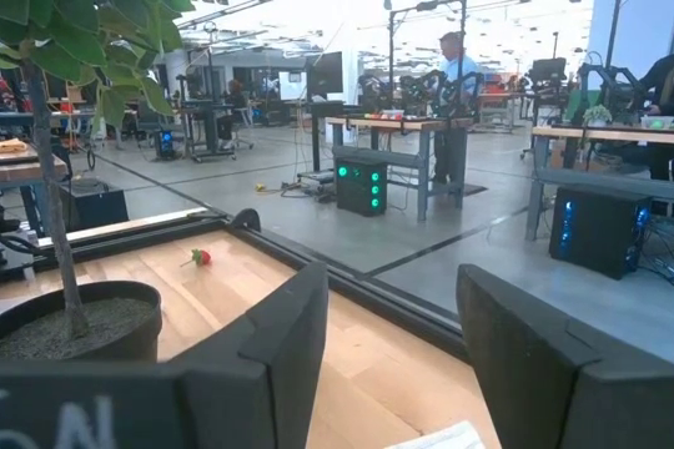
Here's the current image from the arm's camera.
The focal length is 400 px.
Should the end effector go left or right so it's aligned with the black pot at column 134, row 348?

Easy: left.

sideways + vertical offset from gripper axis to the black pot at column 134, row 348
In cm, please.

Move 17.7 centimetres to the left and 13.9 centimetres down.

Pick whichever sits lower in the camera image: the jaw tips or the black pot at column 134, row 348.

The black pot at column 134, row 348 is lower in the camera image.

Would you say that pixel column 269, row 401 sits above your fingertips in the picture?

No.

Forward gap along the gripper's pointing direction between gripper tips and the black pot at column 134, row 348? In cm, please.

Roughly 15.4 centimetres ahead of the tips.

